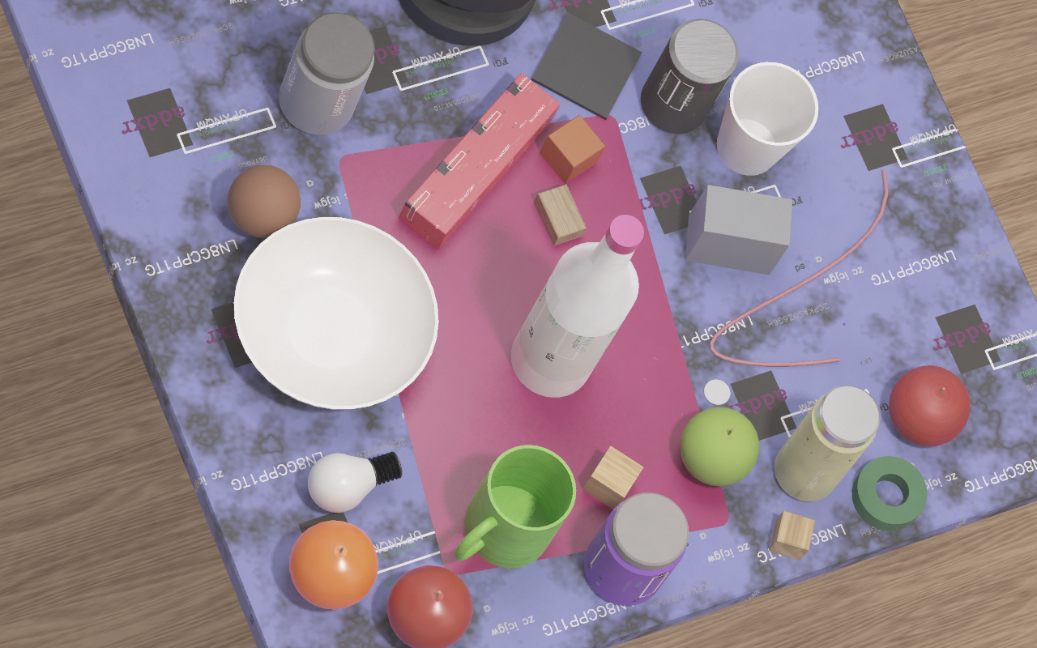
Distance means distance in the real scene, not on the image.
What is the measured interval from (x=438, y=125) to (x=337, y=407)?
326mm

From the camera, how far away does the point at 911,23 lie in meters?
5.370

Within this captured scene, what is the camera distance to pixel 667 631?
5006 mm

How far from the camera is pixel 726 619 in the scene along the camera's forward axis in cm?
502.7

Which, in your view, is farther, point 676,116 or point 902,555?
point 902,555

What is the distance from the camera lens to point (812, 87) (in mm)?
4113

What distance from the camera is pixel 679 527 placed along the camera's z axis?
12.812 feet

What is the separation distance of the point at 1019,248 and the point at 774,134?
1.157m

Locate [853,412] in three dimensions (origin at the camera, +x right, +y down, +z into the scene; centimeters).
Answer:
(29.8, 7.9, 393.5)

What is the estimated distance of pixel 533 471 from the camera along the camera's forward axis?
3.961 m

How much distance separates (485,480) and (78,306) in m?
1.205

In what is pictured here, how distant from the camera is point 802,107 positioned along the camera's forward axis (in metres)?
4.132

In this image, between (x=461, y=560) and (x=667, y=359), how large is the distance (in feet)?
0.997

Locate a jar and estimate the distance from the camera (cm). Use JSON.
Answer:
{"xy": [827, 443], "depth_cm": 393.8}

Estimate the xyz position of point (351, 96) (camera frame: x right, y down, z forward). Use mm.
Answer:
(-152, -207, 4028)

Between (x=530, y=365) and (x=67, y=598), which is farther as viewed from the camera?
(x=67, y=598)

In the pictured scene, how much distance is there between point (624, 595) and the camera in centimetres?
395.6
